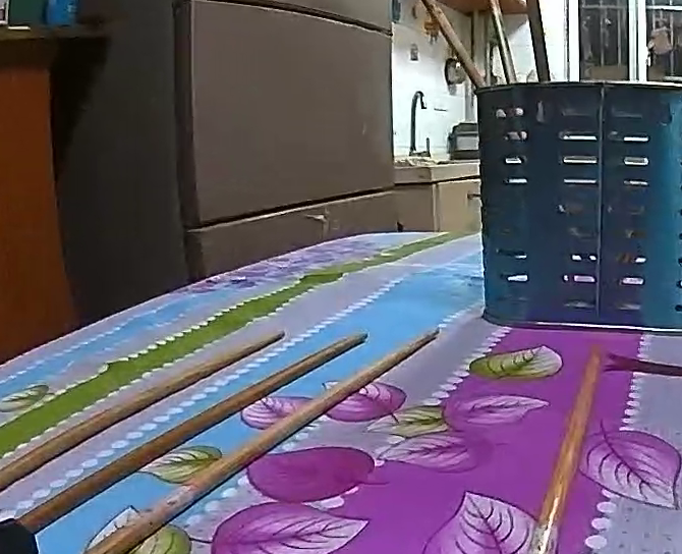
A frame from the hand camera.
In camera coordinates, the spot at [273, 73] has a depth of 39.5 inches.
In the real scene, the spot at [489, 451] and the spot at [643, 225] are separated by 7.0 inches, point to point.
From the viewpoint of this photo, the spot at [190, 107] is 34.6 inches away.
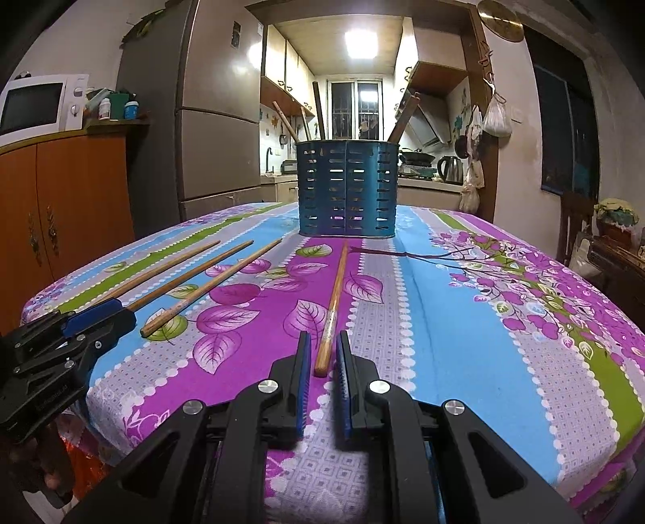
In camera coordinates, the spot at [164, 254] has a depth of 11.8 inches.
In the real scene, the spot at [164, 254] and the spot at [446, 136] are separated by 89.0 inches, point to point.
From the viewpoint of this photo, the spot at [440, 308] is 6.6 inches away.
